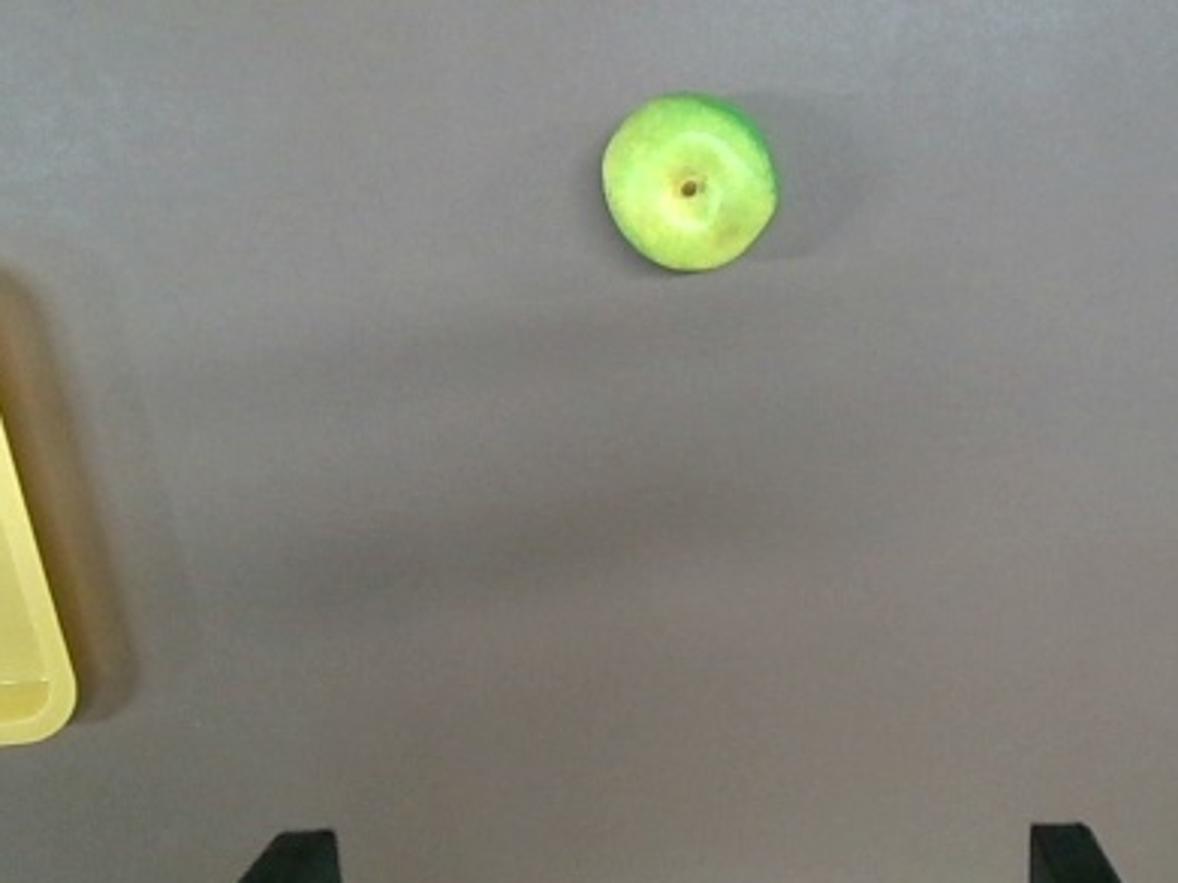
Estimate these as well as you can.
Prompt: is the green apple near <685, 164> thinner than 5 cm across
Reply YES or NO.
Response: NO

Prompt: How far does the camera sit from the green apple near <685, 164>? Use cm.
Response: 51.7

